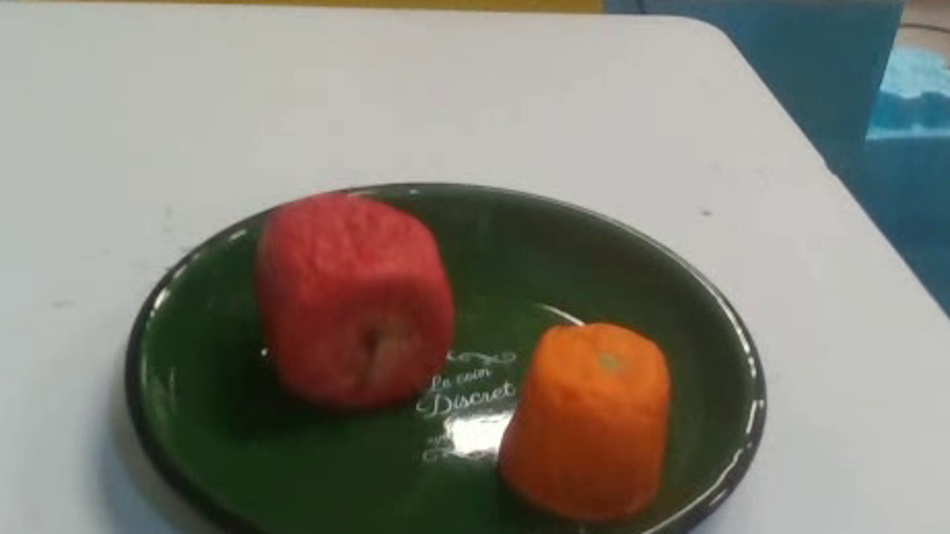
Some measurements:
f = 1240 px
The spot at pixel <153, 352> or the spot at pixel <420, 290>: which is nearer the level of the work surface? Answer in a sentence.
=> It's the spot at pixel <153, 352>.
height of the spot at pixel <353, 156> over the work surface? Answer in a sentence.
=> It's 0.0 in up.
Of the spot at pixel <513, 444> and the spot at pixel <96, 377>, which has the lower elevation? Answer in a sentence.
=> The spot at pixel <96, 377> is lower.
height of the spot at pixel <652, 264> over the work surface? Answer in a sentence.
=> It's 1.2 in up.
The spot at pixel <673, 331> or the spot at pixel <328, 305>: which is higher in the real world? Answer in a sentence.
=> The spot at pixel <328, 305> is higher.
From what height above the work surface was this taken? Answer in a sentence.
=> The camera is at 12.2 in.
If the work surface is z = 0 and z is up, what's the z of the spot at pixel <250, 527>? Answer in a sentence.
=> Its height is 1.2 in.
